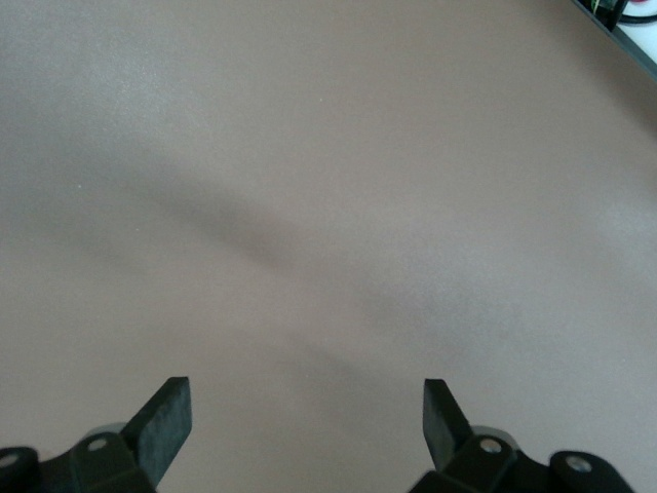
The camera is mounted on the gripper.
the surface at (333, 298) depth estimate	11.2 in
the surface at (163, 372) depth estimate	10.9 in
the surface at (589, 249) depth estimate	11.8 in
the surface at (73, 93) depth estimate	9.5 in
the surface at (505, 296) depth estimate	11.8 in
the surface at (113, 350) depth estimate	10.7 in
